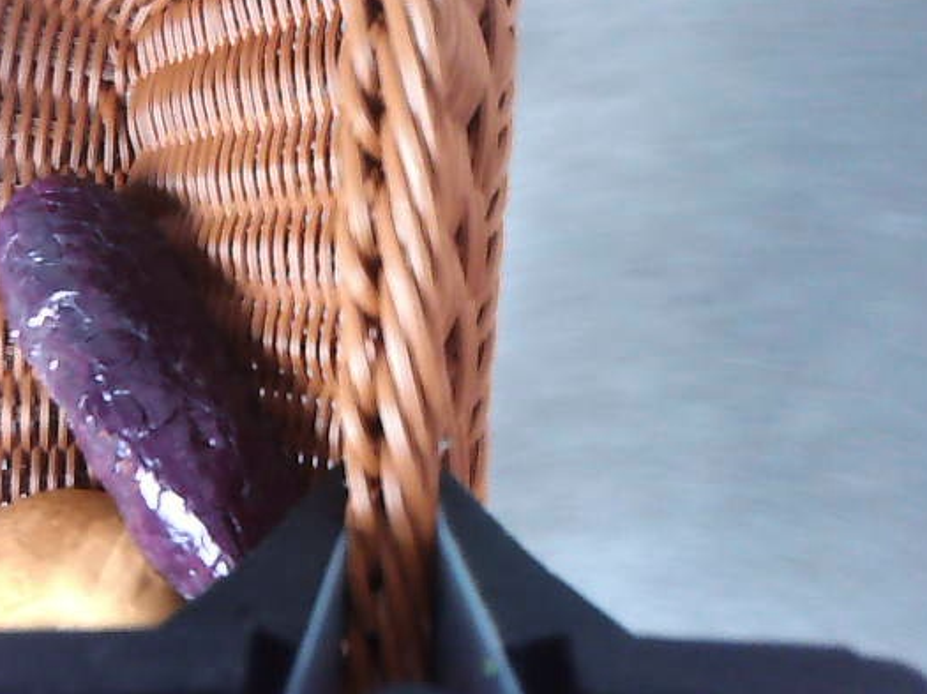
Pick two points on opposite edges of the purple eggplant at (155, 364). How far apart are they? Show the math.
Actual size ≈ 3.8 cm
Opposite edges: (67, 415), (214, 331)
Size in pixels = √((214 − 67)² + (415 − 331)²) = 169 px
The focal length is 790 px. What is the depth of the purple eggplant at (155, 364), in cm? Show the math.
Depth = focal length × actual size ÷ size in pixels = 790 × 3.8 ÷ 169 = 17.8 cm
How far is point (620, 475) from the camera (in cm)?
36.1
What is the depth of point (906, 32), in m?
0.34
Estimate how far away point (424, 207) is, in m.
0.11
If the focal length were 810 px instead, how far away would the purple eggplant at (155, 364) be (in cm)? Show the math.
Depth = focal length × actual size ÷ size in pixels = 810 × 3.8 ÷ 169 = 18.2 cm
